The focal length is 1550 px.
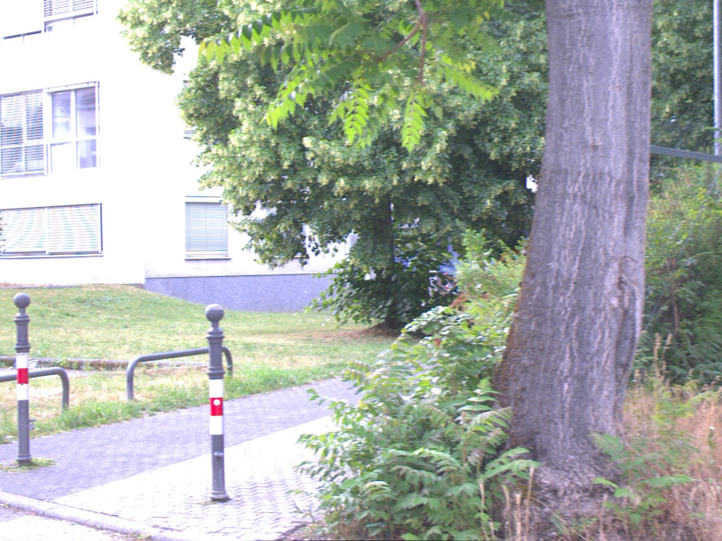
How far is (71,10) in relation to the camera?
134ft

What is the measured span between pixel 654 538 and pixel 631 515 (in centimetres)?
15

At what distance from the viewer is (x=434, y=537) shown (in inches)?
263

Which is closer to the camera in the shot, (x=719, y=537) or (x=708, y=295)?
(x=719, y=537)

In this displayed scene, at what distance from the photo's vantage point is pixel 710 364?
911 cm

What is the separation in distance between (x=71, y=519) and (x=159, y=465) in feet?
5.53

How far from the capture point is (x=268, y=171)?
2240cm

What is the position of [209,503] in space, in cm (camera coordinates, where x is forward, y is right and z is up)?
(852, -84, -128)

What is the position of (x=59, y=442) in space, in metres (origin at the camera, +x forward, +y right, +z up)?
(11.11, -2.17, -1.23)

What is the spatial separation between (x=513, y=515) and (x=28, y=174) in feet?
121

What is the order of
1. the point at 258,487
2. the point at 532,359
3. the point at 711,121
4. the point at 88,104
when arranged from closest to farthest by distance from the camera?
the point at 532,359
the point at 258,487
the point at 711,121
the point at 88,104

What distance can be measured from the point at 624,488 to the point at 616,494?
0.24 meters

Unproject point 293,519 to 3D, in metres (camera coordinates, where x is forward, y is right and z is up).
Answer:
(7.84, -0.34, -1.26)

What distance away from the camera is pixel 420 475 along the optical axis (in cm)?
684

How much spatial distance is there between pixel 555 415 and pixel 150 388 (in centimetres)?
794

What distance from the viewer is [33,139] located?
43.9 m

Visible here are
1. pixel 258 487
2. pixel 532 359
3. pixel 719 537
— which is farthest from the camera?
pixel 258 487

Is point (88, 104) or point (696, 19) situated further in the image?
point (88, 104)

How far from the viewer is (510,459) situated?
682 cm

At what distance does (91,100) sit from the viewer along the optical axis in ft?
132

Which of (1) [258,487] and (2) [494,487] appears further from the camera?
(1) [258,487]

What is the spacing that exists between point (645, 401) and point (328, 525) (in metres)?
1.72

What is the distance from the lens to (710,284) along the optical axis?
31.0ft
